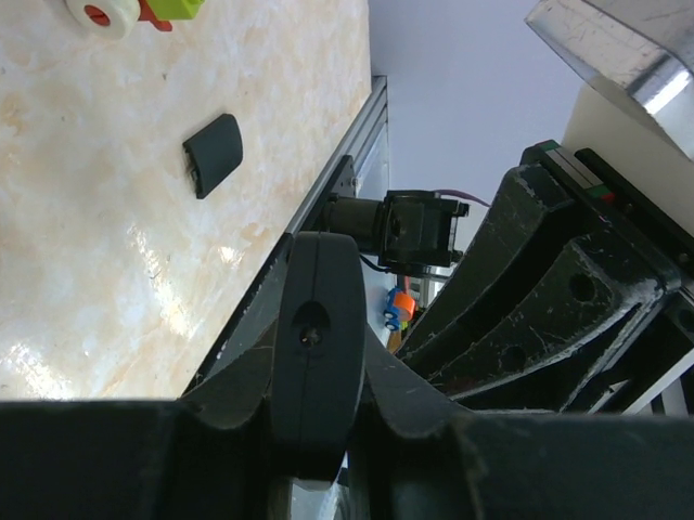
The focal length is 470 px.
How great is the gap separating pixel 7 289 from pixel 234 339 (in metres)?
0.21

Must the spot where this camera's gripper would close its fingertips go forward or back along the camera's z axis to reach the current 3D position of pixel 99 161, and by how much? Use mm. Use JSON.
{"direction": "forward", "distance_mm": 69}

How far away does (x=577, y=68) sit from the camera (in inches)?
4.62

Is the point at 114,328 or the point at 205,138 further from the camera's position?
the point at 205,138

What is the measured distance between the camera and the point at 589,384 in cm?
15.5

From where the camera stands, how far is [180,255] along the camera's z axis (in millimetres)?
291

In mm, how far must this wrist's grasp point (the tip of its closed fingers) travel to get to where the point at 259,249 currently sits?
260

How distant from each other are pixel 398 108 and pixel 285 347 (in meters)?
0.74

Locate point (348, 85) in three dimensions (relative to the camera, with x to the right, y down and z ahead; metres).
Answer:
(0.001, -0.212, 0.568)

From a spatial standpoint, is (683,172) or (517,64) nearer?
(683,172)

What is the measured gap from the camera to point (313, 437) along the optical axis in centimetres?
6.7

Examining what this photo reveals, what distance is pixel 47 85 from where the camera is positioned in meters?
0.18

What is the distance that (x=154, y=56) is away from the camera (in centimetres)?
24.3

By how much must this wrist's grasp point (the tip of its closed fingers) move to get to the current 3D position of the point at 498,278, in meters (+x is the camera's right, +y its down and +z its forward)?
(0.057, -0.013, 0.005)

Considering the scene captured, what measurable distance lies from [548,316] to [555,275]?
0.041ft

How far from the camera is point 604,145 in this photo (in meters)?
0.14

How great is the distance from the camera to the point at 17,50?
0.17 m

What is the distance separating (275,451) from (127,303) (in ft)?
0.70

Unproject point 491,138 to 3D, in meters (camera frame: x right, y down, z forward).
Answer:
(0.225, -0.191, 0.746)

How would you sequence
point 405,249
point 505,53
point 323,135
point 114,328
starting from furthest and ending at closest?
point 505,53 > point 323,135 > point 405,249 > point 114,328

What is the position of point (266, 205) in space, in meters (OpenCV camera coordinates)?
(-0.070, -0.047, 0.399)

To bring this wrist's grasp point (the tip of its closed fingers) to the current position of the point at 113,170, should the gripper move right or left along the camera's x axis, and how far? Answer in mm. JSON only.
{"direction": "left", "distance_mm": 108}

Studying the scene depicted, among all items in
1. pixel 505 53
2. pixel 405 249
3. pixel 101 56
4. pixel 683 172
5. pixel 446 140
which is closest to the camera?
pixel 683 172

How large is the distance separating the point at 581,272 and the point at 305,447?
9.4 centimetres

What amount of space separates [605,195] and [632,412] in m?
0.07

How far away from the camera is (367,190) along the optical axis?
70.1cm

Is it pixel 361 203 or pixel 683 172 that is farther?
pixel 361 203
